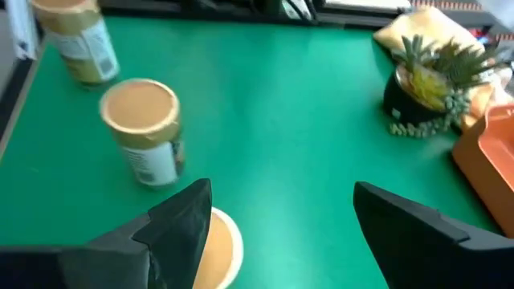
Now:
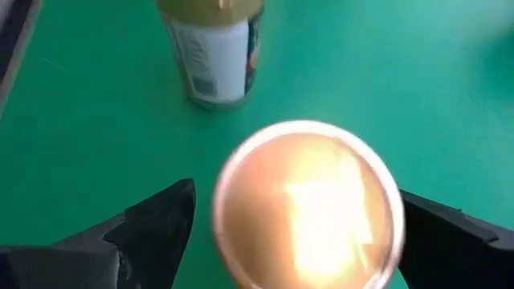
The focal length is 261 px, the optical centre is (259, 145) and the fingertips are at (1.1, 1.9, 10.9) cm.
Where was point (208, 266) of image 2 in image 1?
out of view
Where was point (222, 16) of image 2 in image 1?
[150, 143]
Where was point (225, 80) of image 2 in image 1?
[160, 172]
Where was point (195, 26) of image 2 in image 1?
[135, 148]
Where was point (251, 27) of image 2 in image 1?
[173, 143]
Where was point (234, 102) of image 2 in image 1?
[169, 183]
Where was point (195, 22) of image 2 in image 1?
[135, 146]
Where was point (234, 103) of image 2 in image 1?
[170, 183]
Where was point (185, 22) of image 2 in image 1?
[129, 147]
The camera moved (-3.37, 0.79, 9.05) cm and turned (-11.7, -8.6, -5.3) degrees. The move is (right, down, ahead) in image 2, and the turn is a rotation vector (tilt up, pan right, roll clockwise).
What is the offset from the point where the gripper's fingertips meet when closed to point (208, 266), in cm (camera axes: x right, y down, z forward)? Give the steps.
Match in image 1: out of view, so can't triangulate
Estimated depth ≈ 17.0 cm
Right of the camera = (x - centre x) * depth / focal length = (208 - 259) * 17.0 / 261 = -3.3 cm
Down from the camera = (y - centre y) * depth / focal length = (266 - 145) * 17.0 / 261 = 7.9 cm
From the fingertips = (right, down, depth) - fingertips = (-3.3, 7.9, 17.0) - (1.1, 1.9, 10.9) = (-4.4, 6.0, 6.1) cm
Would closing now pinch that exact spot? no
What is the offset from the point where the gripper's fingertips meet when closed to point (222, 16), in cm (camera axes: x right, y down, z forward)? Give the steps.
Match in image 1: (150, 143)
Lens distortion: small
Corrected for the turn = (150, 143) rotated by (11.7, 8.6, 5.3) degrees = (195, 82)
Disparity in y = 82 - 16 = 66 px
Pixels from centre = 82 - 145 = -63 px
Depth = (focal length * move down - pixels from centre * move ahead) / disparity = (261 * 0.79 - (-63) * 9.05) / 66 = (206.19 - (-570.15)) / 66 = 776.34 / 66 = 11.8 cm
Right of the camera = (x - centre x) * depth / focal length = (222 - 259) * 11.8 / 261 = -1.7 cm
Down from the camera = (y - centre y) * depth / focal length = (16 - 145) * 11.8 / 261 = -5.8 cm
From the fingertips = (right, down, depth) - fingertips = (-1.7, -5.8, 11.8) - (1.1, 1.9, 10.9) = (-2.8, -7.7, 0.9) cm
Would closing now pinch that exact spot? no
